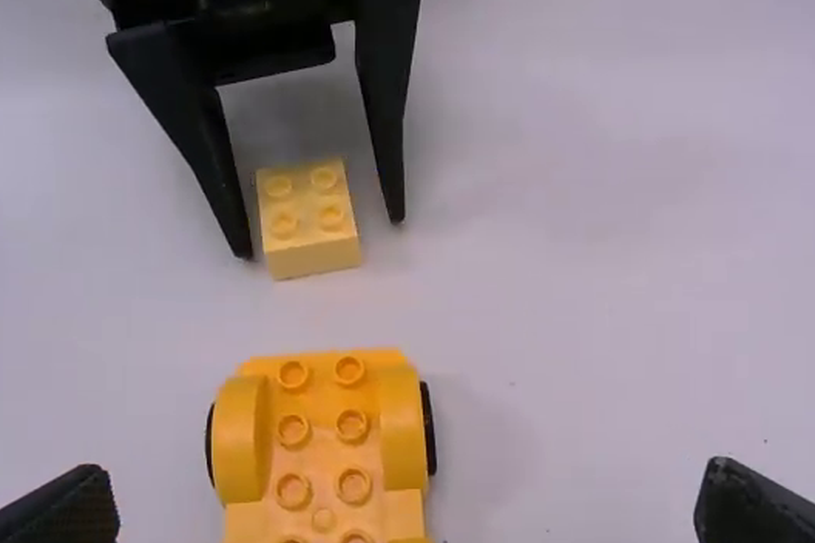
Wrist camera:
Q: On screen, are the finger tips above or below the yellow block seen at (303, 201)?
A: Below.
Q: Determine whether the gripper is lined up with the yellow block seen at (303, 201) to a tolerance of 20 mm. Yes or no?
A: No.
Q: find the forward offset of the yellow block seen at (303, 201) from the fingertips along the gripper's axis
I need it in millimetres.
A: Around 134 mm.
